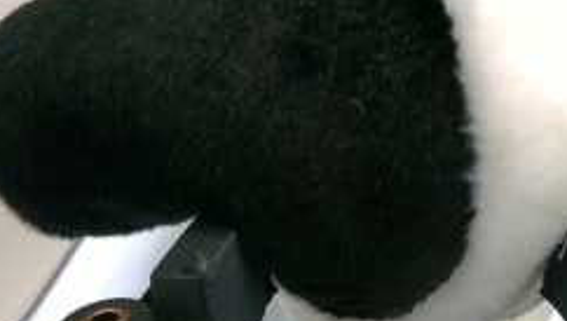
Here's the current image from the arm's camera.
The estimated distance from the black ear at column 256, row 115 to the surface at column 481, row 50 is 41 mm.
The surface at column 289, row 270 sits 85 mm from the camera.
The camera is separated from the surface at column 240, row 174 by 76 mm.
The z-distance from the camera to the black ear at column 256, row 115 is 74 mm.
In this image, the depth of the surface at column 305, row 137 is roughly 73 mm.
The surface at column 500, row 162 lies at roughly 90 mm from the camera.
